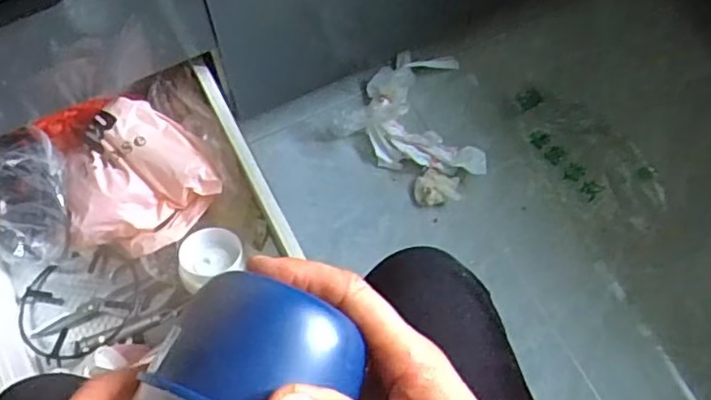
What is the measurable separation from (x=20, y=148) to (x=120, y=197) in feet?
0.48

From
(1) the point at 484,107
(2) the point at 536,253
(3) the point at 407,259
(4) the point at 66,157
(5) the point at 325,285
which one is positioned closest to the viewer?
(5) the point at 325,285

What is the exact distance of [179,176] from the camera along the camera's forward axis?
84.5cm

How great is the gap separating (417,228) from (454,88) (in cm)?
28.2

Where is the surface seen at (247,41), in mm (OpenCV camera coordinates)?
(-187, -273, 1086)

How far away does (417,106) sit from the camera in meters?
1.14

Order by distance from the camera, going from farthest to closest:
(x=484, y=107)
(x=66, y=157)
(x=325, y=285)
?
(x=484, y=107) → (x=66, y=157) → (x=325, y=285)

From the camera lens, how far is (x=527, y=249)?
3.391 feet

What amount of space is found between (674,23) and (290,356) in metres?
1.25

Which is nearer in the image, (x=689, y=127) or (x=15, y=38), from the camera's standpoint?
(x=15, y=38)

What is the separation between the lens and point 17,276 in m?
0.87

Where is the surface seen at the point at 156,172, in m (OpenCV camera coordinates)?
(-0.266, -0.036, 0.839)

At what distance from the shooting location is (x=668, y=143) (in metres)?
1.21

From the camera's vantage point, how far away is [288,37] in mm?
1111

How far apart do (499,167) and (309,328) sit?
892mm

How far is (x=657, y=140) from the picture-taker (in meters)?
1.23

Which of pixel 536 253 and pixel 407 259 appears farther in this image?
pixel 536 253

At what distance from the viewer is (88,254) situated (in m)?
0.88

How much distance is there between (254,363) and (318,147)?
871mm

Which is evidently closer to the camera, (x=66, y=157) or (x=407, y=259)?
(x=407, y=259)

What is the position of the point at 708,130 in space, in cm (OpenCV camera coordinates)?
(64.9, -12.8, 115.7)

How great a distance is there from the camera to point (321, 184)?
107.7 centimetres

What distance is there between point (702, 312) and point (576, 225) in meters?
0.24
